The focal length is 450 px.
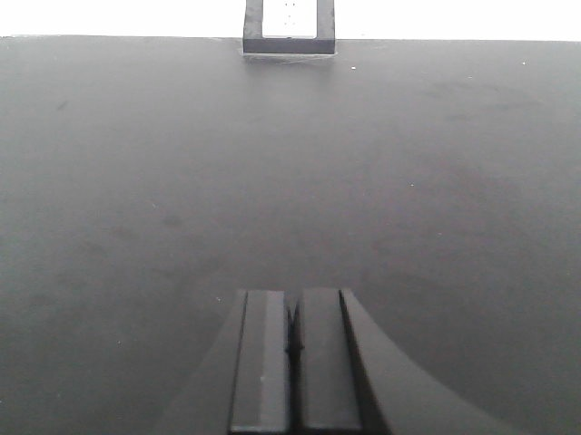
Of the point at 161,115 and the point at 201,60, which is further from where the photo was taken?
the point at 201,60

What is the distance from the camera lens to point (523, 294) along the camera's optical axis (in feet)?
0.994

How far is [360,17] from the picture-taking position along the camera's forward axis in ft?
2.545

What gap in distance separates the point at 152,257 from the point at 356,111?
319 millimetres

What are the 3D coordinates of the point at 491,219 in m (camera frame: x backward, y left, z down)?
(-0.369, -0.165, 0.014)

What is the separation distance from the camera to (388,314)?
0.288m

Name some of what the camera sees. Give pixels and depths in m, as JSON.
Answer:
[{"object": "socket box", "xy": [289, 25], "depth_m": 0.715}]

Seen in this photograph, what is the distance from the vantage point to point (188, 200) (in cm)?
39.0

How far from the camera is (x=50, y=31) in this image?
0.797m

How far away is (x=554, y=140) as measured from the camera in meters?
0.486

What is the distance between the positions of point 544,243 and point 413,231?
0.097 metres

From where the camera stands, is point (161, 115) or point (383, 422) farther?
point (161, 115)

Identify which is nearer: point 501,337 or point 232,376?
point 232,376

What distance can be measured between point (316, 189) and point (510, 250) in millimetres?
163

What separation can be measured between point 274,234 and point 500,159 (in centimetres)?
25.1

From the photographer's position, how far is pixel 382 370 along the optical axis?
81mm

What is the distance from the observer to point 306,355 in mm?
90

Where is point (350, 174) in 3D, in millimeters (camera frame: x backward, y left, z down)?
(-427, -58, -27)
